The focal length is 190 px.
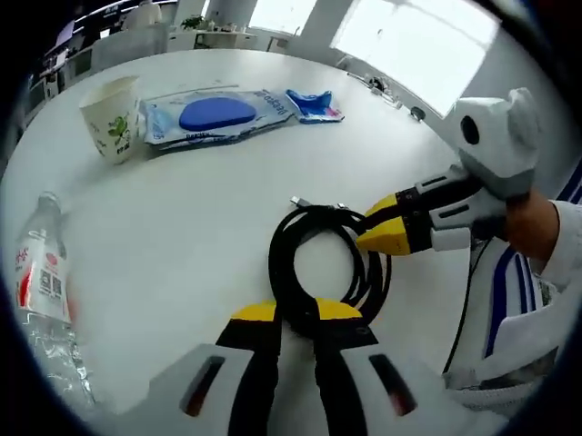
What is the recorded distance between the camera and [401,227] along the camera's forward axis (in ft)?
0.423

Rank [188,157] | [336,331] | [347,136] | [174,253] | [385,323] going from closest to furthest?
[336,331], [174,253], [385,323], [188,157], [347,136]

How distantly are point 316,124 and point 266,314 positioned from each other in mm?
302

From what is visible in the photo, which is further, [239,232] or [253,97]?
[253,97]

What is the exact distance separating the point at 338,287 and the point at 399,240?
6.1cm

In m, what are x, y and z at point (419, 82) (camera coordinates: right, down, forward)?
(1.328, -1.464, 1.375)

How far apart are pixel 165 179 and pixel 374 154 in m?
0.322

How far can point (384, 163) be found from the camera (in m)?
0.309

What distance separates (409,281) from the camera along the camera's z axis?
17.7cm

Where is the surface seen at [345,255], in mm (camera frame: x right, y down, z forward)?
(43, 35, 167)

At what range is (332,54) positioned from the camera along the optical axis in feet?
5.441

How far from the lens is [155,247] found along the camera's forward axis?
0.112 m

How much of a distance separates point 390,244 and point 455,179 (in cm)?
9.1

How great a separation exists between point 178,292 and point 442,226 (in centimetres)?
18.6

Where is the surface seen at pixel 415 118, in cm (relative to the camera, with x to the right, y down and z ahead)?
(83.5, -69.7, 104.3)

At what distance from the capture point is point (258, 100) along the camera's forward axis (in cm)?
26.2

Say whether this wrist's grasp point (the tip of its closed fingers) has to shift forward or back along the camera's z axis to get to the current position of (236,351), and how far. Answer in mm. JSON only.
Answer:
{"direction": "back", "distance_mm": 66}

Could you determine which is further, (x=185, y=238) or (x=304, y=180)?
(x=304, y=180)

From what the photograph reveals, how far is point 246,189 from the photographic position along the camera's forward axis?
172 millimetres

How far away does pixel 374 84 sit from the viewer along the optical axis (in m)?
1.226

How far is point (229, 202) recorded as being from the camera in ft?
0.515

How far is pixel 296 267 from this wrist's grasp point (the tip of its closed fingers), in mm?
23

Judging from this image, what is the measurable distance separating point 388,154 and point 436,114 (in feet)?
6.232

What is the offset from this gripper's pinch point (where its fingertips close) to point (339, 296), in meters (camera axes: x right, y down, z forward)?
(0.036, 0.014, 0.017)

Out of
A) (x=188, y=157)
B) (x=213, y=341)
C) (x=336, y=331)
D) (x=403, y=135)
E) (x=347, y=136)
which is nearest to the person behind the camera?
(x=336, y=331)

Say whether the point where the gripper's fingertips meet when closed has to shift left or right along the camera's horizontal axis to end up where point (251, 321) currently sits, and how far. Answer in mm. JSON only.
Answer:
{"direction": "left", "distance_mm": 20}

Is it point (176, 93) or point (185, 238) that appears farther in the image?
point (176, 93)
